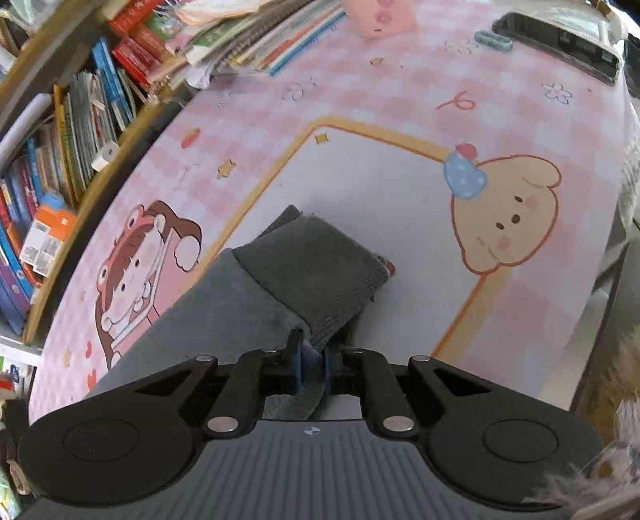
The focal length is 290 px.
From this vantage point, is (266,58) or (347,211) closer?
(347,211)

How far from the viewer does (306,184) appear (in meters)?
0.239

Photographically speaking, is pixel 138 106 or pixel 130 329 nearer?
pixel 130 329

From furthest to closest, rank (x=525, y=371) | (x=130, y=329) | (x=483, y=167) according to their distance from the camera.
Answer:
(x=130, y=329) → (x=483, y=167) → (x=525, y=371)

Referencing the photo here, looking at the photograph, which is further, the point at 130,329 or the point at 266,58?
the point at 266,58

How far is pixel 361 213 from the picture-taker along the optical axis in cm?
20.5

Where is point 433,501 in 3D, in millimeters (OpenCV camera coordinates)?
(20, 38, 34)

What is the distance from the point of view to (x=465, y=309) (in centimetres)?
15.1

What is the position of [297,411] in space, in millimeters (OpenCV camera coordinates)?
(-6, 69, 131)

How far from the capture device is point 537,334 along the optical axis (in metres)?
0.125

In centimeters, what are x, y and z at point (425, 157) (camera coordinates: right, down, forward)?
(8.5, -8.0, 19.8)

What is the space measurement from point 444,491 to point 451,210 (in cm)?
17.2

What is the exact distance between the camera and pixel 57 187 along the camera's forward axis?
41.7cm

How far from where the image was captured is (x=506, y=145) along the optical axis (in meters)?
0.169

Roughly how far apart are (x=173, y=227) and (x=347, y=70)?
0.264 m

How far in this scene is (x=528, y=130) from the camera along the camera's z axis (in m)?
0.163

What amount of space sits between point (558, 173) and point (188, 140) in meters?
0.434

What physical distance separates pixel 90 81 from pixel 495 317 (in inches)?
26.40

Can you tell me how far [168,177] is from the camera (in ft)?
1.192

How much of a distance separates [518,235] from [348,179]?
0.130 metres

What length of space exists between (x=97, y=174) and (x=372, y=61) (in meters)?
0.513

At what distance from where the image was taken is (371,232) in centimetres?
19.6

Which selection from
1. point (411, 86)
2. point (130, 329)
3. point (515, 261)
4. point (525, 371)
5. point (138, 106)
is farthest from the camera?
point (138, 106)
